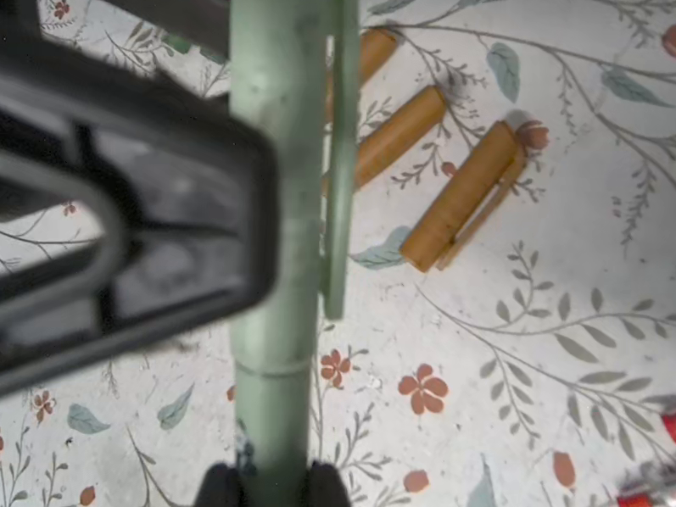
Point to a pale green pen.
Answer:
(270, 424)

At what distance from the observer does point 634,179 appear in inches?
7.63

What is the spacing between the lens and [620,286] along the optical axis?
19.4 cm

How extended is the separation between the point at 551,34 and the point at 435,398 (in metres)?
0.129

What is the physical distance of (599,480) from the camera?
19.3cm

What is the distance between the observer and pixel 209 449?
254 millimetres

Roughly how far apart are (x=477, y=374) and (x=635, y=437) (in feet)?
0.157

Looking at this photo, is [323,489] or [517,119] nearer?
[323,489]

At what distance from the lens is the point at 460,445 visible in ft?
0.690

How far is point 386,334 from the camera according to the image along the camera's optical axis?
225 mm

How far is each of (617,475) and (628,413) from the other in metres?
0.017

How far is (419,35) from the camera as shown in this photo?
0.230 metres

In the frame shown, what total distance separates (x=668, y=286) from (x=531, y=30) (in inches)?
3.69

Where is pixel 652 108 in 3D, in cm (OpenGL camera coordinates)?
(10.2, 4.5, -19.3)

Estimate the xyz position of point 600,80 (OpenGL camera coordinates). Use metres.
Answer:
(0.089, 0.056, -0.200)

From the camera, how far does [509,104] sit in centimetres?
21.2

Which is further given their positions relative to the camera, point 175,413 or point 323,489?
point 175,413
